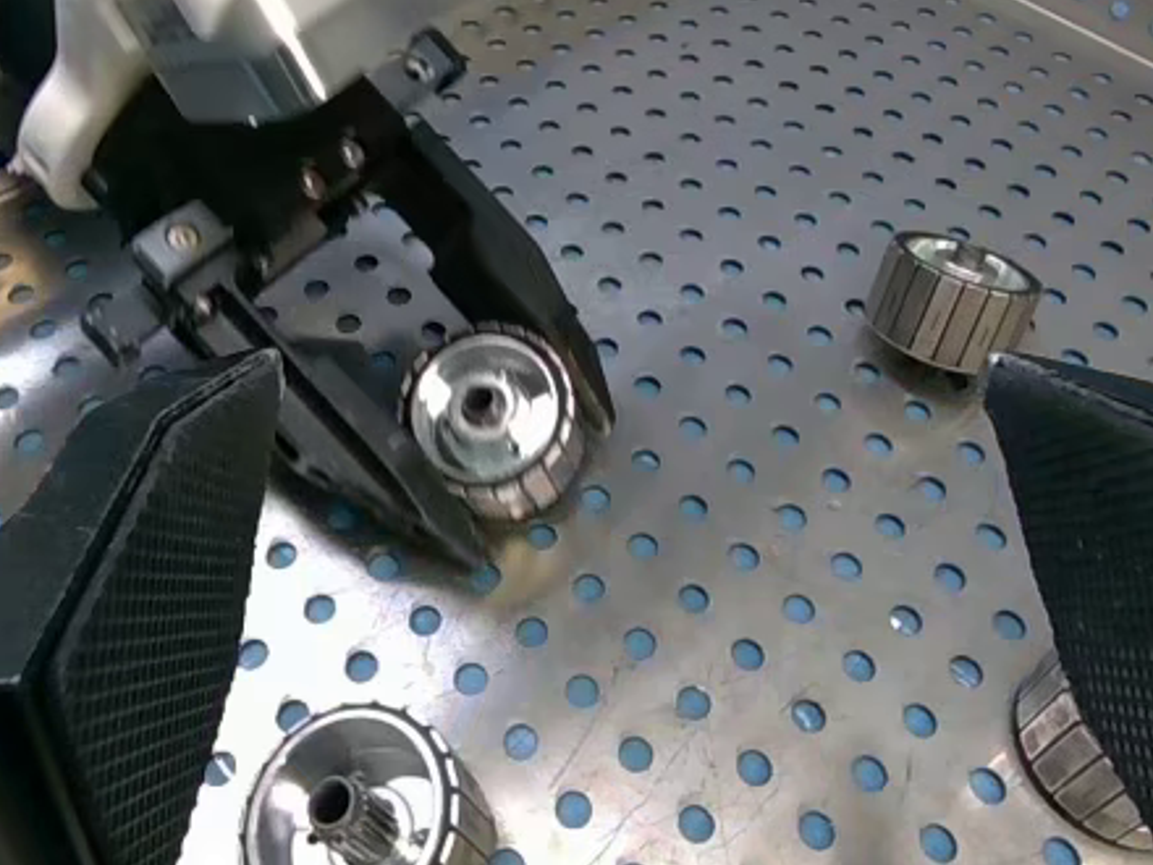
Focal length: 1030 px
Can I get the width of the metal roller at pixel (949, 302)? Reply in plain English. Around 3.5 cm across.
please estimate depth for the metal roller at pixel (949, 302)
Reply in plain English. Approximately 22.8 cm.
